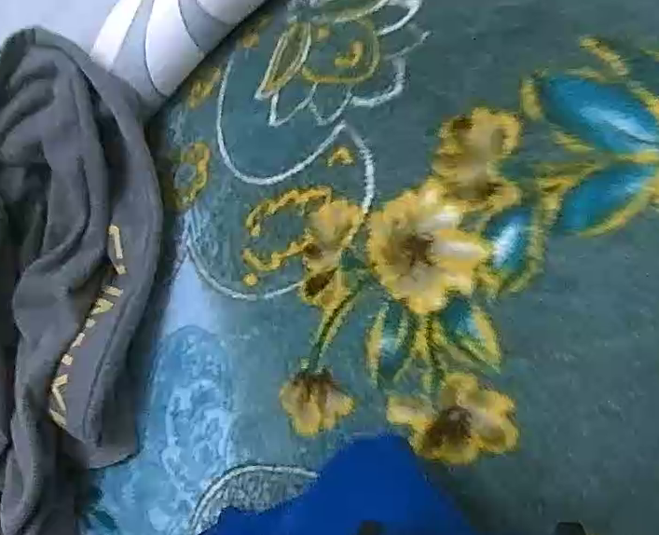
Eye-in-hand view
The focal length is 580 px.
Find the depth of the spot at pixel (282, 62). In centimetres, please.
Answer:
24.2 cm
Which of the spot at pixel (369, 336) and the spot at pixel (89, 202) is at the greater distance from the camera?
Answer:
the spot at pixel (89, 202)
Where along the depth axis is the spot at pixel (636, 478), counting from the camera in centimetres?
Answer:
12.9 cm
